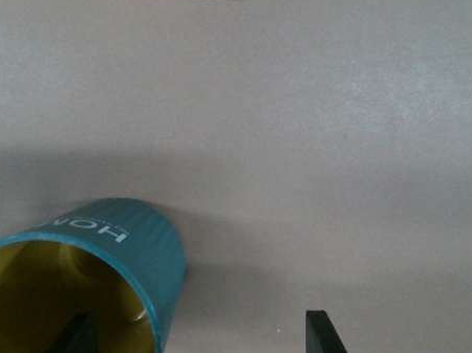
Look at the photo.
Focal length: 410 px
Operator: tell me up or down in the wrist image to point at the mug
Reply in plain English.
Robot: In my own camera frame, to point at the mug I have to go up.
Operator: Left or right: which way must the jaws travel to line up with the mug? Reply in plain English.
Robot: For alignment with the mug, the direction of travel is left.
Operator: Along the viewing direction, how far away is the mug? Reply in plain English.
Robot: The depth of the mug is 137 mm.
